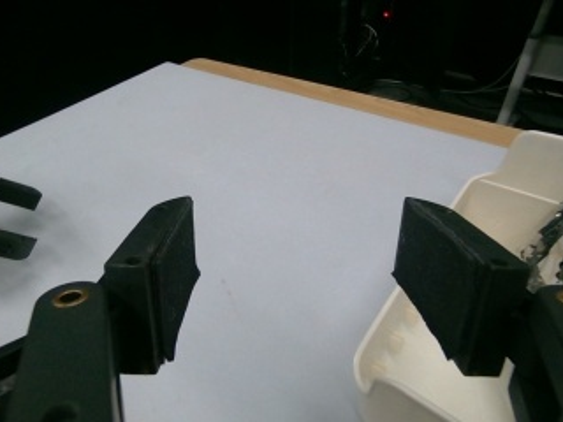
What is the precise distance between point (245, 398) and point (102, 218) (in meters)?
0.24

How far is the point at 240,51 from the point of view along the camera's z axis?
1.61m

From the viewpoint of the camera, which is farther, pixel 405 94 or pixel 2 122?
pixel 405 94

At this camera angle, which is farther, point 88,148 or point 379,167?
point 88,148

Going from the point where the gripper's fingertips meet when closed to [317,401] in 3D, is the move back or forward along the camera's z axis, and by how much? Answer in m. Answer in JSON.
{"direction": "forward", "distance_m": 0.131}

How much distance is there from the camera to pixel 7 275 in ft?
1.10

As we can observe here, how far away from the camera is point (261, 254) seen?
33.6 centimetres

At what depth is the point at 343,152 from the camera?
1.460 ft

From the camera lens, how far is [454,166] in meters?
0.41

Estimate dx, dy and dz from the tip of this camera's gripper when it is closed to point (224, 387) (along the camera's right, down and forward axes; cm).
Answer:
(-4.2, 10.9, 13.9)

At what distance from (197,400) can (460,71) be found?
2.16m

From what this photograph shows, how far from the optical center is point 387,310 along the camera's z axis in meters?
0.23

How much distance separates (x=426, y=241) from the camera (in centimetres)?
9.2

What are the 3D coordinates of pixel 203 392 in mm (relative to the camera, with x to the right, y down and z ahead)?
(-52, 121, 250)

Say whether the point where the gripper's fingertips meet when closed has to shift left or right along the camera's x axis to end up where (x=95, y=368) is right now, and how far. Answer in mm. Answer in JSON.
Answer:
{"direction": "left", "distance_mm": 29}

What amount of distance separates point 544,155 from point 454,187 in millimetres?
105

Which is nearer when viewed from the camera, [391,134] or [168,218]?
[168,218]

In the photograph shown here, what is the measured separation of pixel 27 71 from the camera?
3.146 feet

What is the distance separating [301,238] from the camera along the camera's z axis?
1.142 feet

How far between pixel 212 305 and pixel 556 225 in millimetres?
243

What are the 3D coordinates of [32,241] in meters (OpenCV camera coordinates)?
(-0.220, 0.027, 0.326)

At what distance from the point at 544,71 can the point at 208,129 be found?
1.47 meters

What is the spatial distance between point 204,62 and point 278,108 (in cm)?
28.9

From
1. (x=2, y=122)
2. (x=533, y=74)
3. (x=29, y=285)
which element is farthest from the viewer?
(x=533, y=74)

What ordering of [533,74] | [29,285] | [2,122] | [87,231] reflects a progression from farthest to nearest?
[533,74]
[2,122]
[87,231]
[29,285]

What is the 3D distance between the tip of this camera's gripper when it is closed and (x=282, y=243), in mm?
233

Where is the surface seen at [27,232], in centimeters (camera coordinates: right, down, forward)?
(-26.0, 2.3, 37.6)
